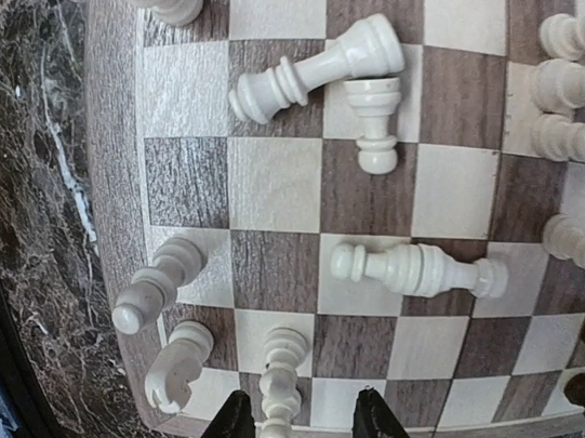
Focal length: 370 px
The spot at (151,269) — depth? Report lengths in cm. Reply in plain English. The camera is separated from the spot at (151,269) by 10.4 centimetres.
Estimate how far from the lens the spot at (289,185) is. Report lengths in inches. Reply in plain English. In camera coordinates, the spot at (289,185) has a depth of 4.6 inches.
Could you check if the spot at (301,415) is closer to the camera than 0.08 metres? Nope.
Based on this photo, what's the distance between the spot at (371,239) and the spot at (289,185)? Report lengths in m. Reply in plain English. The spot at (371,239) and the spot at (289,185) sit about 0.032 metres from each other.
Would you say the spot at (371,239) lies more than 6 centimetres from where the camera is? Yep.
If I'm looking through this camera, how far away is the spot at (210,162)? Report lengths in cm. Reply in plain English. Looking through the camera, the spot at (210,162) is about 11.7 centimetres away.
